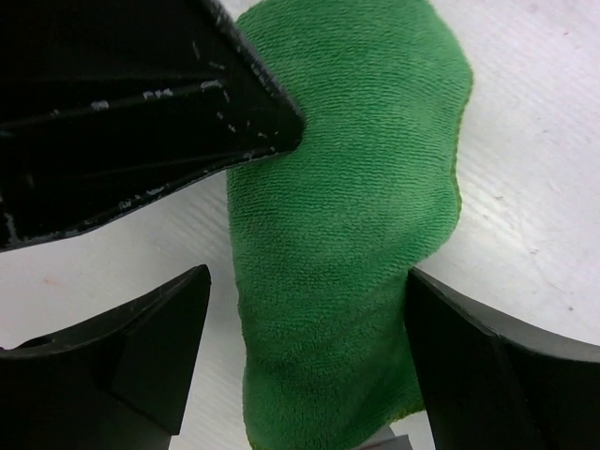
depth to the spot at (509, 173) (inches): 6.4
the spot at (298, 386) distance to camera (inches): 4.8
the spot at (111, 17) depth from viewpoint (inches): 2.5
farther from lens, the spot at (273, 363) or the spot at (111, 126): spot at (273, 363)
